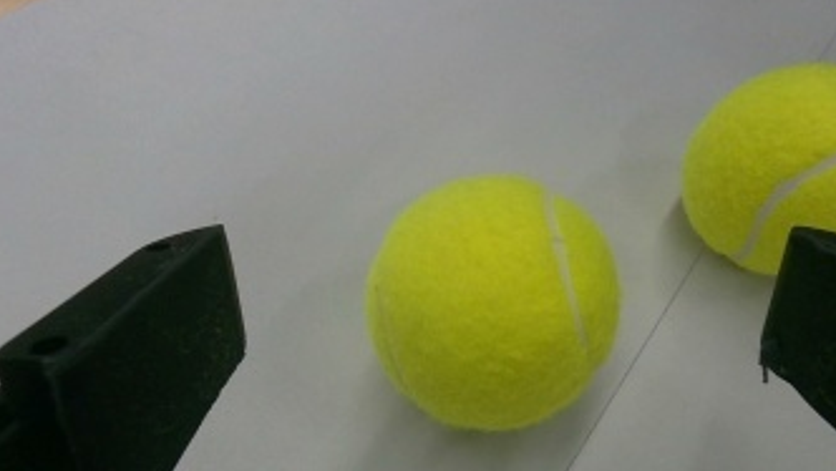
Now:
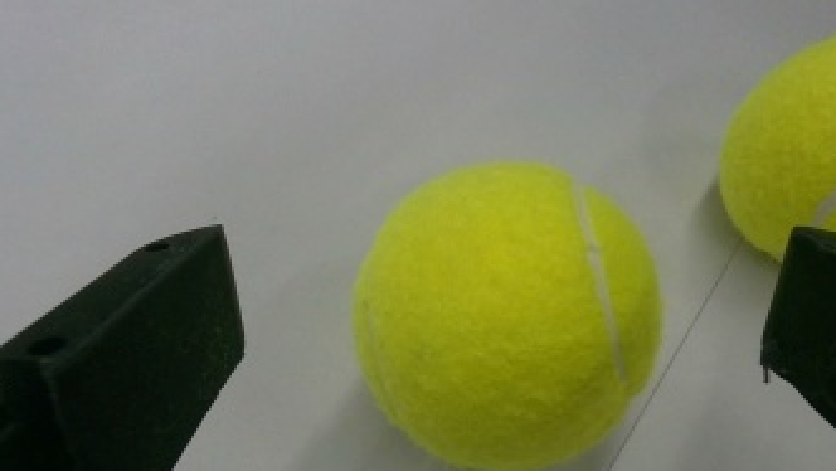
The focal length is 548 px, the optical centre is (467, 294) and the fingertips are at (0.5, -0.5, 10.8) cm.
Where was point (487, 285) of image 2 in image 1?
[472, 267]
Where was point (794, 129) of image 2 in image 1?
[735, 148]
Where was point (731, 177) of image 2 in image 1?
[688, 189]
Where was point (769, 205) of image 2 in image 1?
[718, 212]
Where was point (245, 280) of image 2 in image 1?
[273, 281]
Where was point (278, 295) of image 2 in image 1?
[301, 294]
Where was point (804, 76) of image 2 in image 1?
[742, 105]
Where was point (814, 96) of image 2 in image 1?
[750, 121]
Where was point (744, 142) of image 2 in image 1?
[697, 159]
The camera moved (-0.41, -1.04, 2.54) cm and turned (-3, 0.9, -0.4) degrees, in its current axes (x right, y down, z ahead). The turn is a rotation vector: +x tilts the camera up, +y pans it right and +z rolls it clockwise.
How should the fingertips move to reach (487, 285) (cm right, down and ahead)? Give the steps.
Match in image 1: (472, 267)
Lens distortion: small
Without the rotation = (472, 267) rotated by (3, -0.9, 0.4) degrees = (464, 238)
Shift in y = 238 − 285 = -47 px
Pixels from centre = 238 − 294 = -56 px
Depth = (focal length × move down − pixels from centre × move ahead) / shift = (548 × (-1.04) − (-56) × 2.54) / (-47) = (-569.92 − (-142.24)) / (-47) = -427.68 / (-47) = 9.1 cm
Right of the camera = (x − centre x) × depth / focal length = (487 − 467) × 9.1 / 548 = 0.3 cm
Down from the camera = (y − centre y) × depth / focal length = (285 − 294) × 9.1 / 548 = -0.1 cm
From the fingertips = (right, down, depth) − fingertips = (0.3, -0.1, 9.1) − (0.5, -0.5, 10.8) = (-0.2, 0.4, -1.7) cm
Would the fingertips close on that exact spot? yes
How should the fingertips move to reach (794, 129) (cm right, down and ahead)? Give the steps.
Match in image 1: (735, 148)
Lens distortion: small
Without the rotation = (735, 148) rotated by (3, -0.9, 0.4) degrees = (730, 120)
Shift in x = 730 − 794 = -64 px
Pixels from centre = 730 − 467 = 263 px
Depth = (focal length × move right − pixels from centre × move ahead) / shift = (548 × (-0.41) − 263 × 2.54) / (-64) = (-224.68 − 668.02) / (-64) = -892.7 / (-64) = 13.9 cm
Right of the camera = (x − centre x) × depth / focal length = (794 − 467) × 13.9 / 548 = 8.3 cm
Down from the camera = (y − centre y) × depth / focal length = (129 − 294) × 13.9 / 548 = -4.2 cm
From the fingertips = (right, down, depth) − fingertips = (8.3, -4.2, 13.9) − (0.5, -0.5, 10.8) = (7.8, -3.7, 3.1) cm
Would the fingertips close on that exact spot? no
